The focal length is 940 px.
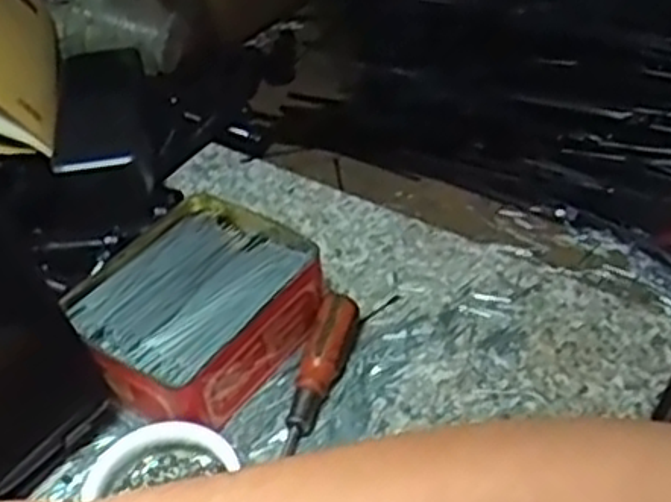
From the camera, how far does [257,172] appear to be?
25.60 inches

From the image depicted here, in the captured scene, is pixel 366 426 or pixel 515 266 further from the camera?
pixel 515 266

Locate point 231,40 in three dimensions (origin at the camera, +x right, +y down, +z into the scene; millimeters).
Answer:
(-90, -182, 806)

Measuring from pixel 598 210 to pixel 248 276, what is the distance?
23.9cm

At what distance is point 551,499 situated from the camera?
0.31 m

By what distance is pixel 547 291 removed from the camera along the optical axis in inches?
21.31

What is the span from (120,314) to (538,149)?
0.997 feet

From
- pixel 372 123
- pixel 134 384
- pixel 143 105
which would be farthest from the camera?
pixel 372 123

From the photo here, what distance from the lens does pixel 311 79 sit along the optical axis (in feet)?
2.52

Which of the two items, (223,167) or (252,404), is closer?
(252,404)

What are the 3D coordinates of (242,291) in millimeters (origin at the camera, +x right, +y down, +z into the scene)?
(-51, 23, 514)

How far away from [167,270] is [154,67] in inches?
10.27

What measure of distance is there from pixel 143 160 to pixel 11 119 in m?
0.08

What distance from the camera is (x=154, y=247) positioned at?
1.770 ft

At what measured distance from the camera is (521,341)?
51.6 cm

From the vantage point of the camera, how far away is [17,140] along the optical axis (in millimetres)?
583

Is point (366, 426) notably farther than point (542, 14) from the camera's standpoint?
No

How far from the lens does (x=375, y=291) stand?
55.7cm

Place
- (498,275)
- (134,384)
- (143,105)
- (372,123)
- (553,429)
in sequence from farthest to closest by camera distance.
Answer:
(372,123)
(143,105)
(498,275)
(134,384)
(553,429)

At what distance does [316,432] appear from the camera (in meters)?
0.48

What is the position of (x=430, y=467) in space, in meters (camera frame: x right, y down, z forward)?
(0.033, 0.075, 0.324)

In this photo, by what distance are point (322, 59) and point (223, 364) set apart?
13.98 inches

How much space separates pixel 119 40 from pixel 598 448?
52.9 cm
